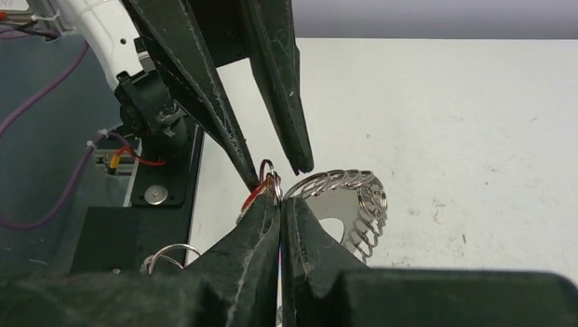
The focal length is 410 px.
Operator: checking depth order, the spot at pixel column 82, row 320 or the spot at pixel column 130, row 250 nearer the camera?
Robot: the spot at pixel column 82, row 320
Operator: Is it the spot at pixel column 101, row 226 or the spot at pixel column 83, row 21 that's farther from the camera?
Robot: the spot at pixel column 101, row 226
Operator: Does the spot at pixel column 374, row 88 appear deeper in the image than the spot at pixel column 60, row 267? Write 1 for yes and 0 for no.
Robot: 1
Operator: Determine the distance from the spot at pixel column 101, row 226 to the spot at pixel column 82, row 320.
Robot: 0.529 m
Operator: I want to know how far the spot at pixel column 374, row 88 is from the spot at pixel column 567, row 27.
Robot: 0.433 m
